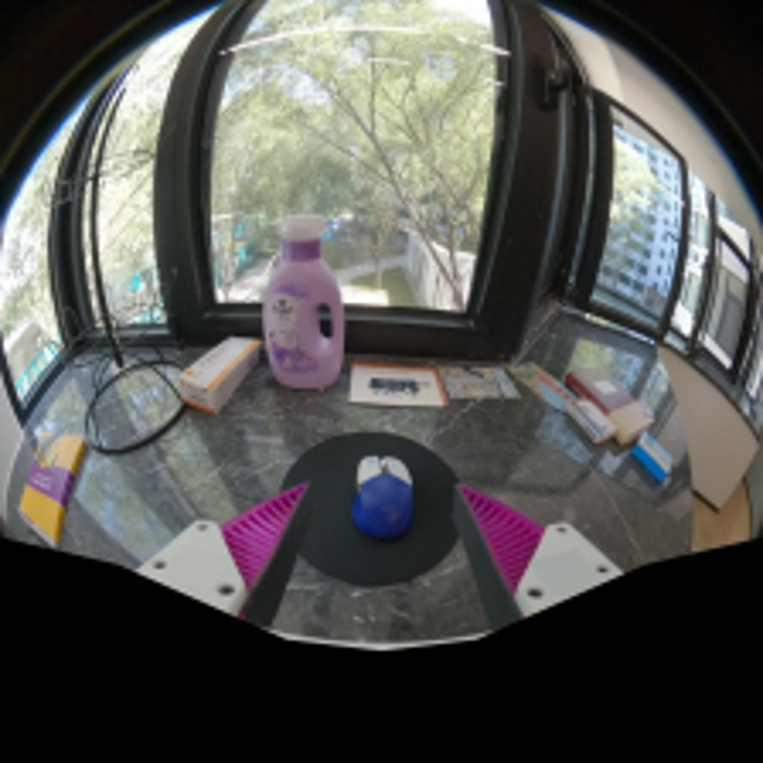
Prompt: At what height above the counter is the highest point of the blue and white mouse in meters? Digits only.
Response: 0.049

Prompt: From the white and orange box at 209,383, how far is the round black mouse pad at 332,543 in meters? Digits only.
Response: 0.291

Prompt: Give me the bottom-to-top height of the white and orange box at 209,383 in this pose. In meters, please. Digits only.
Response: 0.054

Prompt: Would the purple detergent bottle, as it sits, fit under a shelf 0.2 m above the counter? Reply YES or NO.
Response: NO

